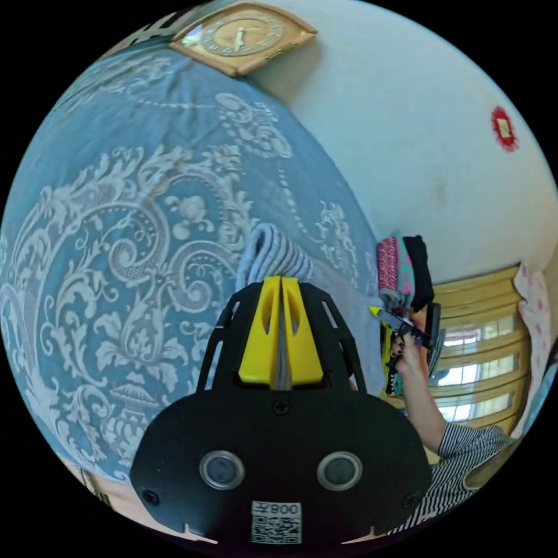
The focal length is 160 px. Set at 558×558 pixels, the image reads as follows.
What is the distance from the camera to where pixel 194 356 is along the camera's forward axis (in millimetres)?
155

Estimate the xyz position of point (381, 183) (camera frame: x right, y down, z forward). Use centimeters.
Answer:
(55.2, -54.9, 69.6)

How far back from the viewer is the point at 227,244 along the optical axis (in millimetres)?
213

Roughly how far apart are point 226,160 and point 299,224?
0.20m

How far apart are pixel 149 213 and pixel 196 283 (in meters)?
0.10

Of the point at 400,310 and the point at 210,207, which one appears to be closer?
the point at 210,207

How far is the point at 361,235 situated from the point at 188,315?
834 millimetres

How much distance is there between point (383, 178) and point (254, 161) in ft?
2.56

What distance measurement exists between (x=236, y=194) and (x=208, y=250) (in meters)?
0.11

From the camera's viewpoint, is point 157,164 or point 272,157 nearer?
point 157,164

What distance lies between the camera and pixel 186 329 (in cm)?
15.5

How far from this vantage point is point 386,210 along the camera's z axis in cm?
83.8

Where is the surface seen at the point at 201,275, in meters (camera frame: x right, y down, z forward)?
(-0.093, -0.010, 0.180)

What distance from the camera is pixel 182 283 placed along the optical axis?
16.2 centimetres

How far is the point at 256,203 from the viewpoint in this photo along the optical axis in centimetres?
26.4

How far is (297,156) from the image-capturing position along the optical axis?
0.41 meters

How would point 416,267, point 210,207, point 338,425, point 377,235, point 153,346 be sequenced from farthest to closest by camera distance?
point 377,235
point 416,267
point 210,207
point 153,346
point 338,425

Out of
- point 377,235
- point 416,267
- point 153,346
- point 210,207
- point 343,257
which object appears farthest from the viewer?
point 377,235

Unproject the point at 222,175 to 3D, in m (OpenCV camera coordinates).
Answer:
(-0.094, -0.174, 0.219)

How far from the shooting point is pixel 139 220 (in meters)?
0.13

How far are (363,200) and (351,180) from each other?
157mm

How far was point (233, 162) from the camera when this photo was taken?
23.8 centimetres

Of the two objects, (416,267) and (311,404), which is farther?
(416,267)
